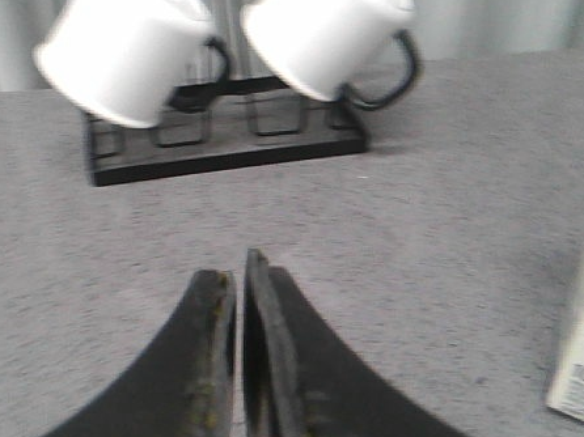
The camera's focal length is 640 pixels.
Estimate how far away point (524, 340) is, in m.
0.358
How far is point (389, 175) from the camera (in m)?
0.495
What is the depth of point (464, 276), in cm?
40.1
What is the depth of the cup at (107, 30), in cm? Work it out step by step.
True size ≈ 9.1 cm
Opposite edges: (66, 3), (181, 77)
Size in pixels = √((181 - 66)² + (77 - 3)²) = 137 px
Depth = focal length · true size / size in pixels = 640 · 9.1 / 137 = 42.5 cm
